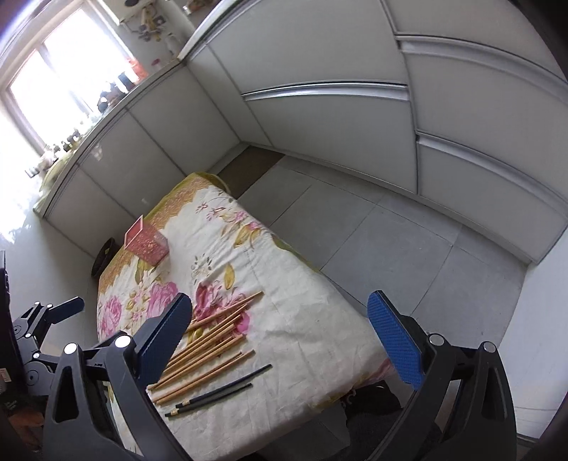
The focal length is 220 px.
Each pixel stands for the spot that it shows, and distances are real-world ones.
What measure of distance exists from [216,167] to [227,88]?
56.2 centimetres

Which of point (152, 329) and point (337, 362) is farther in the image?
point (337, 362)

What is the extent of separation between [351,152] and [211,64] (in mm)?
743

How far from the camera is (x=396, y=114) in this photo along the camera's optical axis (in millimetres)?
386

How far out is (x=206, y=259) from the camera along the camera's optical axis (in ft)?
1.39

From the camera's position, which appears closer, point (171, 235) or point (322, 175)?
point (171, 235)

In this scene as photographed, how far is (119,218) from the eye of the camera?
3.429 feet

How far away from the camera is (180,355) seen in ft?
1.01

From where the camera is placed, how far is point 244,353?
0.27 meters

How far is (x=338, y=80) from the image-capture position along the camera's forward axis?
426 mm

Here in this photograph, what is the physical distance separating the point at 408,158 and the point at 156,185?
1243 mm

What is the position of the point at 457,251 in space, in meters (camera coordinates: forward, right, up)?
(0.468, 0.503, -0.048)

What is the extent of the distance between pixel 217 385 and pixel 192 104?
129.7 centimetres

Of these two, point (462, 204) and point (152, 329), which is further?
point (462, 204)

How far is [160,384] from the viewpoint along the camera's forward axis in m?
0.28

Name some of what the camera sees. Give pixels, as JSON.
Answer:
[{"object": "window", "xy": [60, 67]}]

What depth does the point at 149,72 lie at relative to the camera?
1.09 metres

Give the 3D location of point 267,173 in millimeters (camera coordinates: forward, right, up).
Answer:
(1093, -64, 311)
